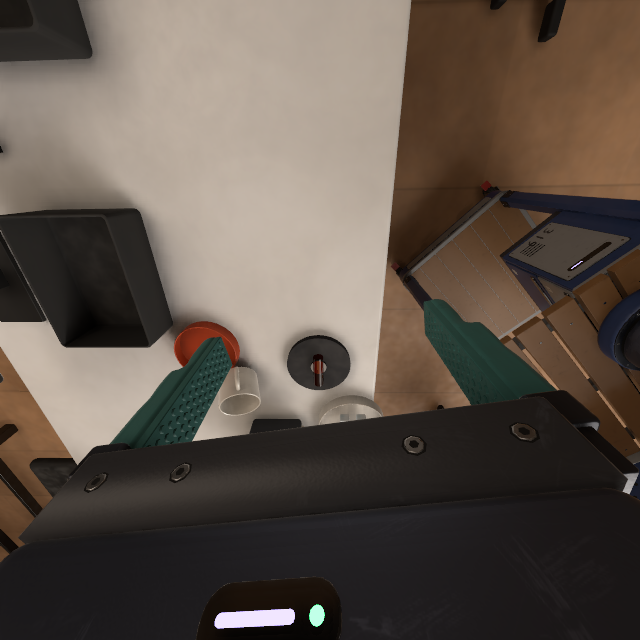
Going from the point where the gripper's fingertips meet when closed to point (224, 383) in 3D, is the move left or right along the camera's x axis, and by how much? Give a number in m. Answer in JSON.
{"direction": "left", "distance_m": 0.257}

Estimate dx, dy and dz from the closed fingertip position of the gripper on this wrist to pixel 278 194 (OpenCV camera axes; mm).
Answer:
(-91, -280, 442)

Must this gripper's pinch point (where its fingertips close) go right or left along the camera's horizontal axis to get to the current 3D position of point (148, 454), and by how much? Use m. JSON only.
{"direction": "left", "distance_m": 0.043}

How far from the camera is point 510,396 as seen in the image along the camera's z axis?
7.7 centimetres

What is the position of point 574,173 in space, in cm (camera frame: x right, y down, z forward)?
(111.3, -64.1, 120.3)

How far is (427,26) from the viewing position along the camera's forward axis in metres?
1.003

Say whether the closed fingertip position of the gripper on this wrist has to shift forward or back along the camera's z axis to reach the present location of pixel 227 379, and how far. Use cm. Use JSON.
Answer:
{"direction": "forward", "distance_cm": 58.8}

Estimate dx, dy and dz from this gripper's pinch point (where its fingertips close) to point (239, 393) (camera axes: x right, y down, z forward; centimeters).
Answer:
(-20.7, 18.0, 55.3)

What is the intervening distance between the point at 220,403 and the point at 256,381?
10.9cm

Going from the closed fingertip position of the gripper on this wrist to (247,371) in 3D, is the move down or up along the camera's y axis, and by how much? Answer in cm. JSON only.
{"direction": "down", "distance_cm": 13.5}

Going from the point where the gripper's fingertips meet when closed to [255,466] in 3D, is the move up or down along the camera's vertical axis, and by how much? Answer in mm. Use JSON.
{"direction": "down", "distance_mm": 23}

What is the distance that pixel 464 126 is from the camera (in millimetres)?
1136

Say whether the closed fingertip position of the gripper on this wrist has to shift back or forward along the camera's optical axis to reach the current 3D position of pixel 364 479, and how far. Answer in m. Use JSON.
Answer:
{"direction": "back", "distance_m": 0.102}

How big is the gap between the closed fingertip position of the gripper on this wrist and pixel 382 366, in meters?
1.620

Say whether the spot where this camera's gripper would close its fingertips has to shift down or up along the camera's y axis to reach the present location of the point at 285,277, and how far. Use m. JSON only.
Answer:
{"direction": "up", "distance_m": 0.113}

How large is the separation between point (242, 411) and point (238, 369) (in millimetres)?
143

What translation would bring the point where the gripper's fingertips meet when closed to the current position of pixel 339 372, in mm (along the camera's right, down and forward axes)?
(55, 142, 635)

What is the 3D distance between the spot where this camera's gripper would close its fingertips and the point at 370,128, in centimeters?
55.0

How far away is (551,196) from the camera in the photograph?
0.875m
